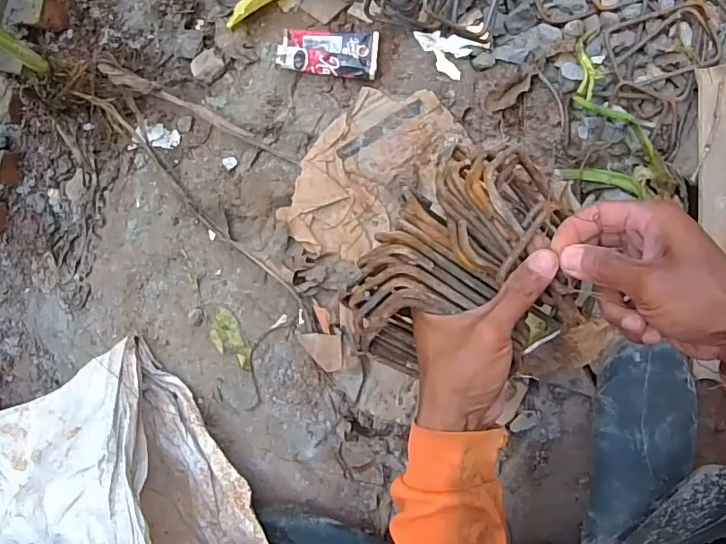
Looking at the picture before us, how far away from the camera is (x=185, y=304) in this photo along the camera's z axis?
595 mm

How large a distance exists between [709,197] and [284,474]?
531 mm

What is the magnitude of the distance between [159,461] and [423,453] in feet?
1.312

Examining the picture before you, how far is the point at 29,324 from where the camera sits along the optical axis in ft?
2.189

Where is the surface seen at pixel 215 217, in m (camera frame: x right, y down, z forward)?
(-0.158, -0.056, 0.573)

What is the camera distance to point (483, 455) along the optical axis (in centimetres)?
34.7

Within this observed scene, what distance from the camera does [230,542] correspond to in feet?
1.849

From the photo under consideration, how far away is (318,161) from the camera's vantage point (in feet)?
1.876

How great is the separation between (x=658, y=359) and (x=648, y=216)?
23.8 cm

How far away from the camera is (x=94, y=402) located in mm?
585

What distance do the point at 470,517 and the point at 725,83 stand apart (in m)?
0.420

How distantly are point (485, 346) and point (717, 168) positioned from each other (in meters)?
0.305

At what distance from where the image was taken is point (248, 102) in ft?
1.963

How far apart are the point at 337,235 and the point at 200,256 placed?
153mm

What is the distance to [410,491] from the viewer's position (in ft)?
1.137

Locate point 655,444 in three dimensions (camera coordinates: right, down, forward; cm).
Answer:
(28.0, 17.7, 46.6)

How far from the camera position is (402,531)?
13.67 inches

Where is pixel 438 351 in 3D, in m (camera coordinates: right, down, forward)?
(0.045, 0.049, 0.333)
